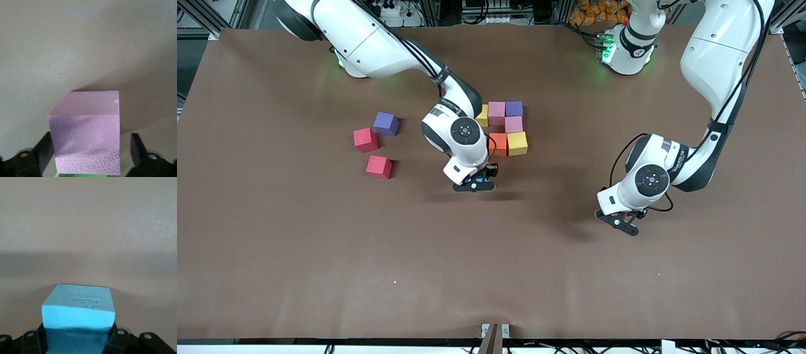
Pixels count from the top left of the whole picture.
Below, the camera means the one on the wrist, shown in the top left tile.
<question>Compute the left/right, up/down and forward/back components of the move to the pink block near x=87, y=126, in the hand frame. (in centimeters)</question>
<answer>left by 0.2, up by 3.2 and back by 3.9</answer>
